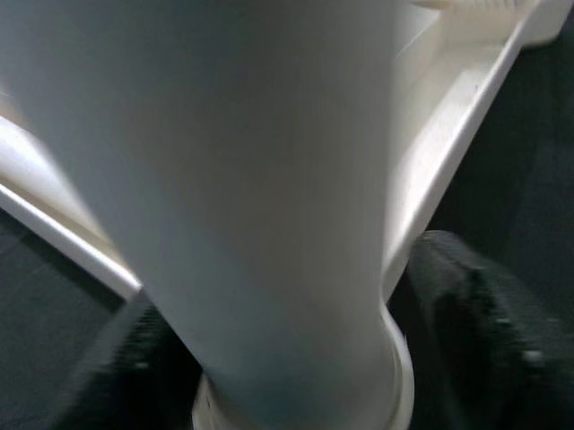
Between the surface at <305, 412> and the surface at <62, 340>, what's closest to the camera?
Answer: The surface at <305, 412>
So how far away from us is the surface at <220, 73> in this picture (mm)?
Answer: Roughly 34 millimetres
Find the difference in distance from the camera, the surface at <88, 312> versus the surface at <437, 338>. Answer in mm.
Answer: Roughly 89 millimetres
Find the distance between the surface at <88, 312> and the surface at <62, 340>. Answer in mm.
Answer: Roughly 15 millimetres
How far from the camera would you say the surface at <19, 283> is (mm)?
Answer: Roughly 180 millimetres
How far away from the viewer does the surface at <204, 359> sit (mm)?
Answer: Roughly 66 millimetres
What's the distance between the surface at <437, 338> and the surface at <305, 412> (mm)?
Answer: Roughly 32 millimetres
